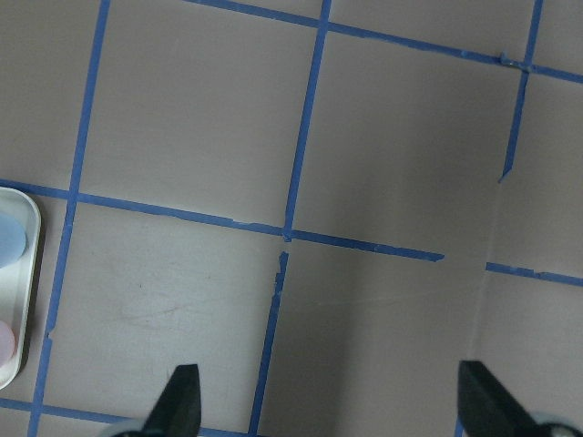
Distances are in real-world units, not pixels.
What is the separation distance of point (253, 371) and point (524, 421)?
1.331 ft

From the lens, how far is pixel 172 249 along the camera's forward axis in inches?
18.61

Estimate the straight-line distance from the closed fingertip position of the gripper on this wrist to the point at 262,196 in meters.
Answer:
0.332

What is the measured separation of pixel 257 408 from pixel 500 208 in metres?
0.367

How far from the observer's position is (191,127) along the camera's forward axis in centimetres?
47.1

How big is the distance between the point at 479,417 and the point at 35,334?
0.486 m

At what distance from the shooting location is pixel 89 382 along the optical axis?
18.50 inches

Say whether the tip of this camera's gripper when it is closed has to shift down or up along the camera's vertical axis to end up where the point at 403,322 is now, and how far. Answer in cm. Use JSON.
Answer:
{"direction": "down", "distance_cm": 6.4}

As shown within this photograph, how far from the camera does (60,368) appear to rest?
0.468 metres

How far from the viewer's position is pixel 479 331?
49.8cm

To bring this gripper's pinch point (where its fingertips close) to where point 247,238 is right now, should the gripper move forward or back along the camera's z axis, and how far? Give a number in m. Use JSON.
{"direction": "forward", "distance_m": 0.317}

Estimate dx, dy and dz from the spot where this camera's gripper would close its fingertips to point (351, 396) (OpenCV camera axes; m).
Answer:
(0.053, 0.149, 0.329)

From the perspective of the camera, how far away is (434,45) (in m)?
0.486

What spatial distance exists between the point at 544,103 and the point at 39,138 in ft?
1.896

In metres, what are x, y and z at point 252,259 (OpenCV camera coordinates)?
(-0.049, 0.047, 0.479)

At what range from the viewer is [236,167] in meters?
0.475

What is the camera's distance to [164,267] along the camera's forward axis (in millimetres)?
473

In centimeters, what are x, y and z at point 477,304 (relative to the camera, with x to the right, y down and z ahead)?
(21.5, 10.2, 49.7)

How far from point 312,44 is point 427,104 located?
14.9cm

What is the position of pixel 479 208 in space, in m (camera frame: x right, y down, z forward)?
(0.216, -0.011, 0.494)

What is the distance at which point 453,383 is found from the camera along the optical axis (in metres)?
0.497

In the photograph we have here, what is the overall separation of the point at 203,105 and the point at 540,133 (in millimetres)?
395

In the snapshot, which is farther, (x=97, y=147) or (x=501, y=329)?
(x=501, y=329)

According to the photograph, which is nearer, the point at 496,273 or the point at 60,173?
the point at 60,173
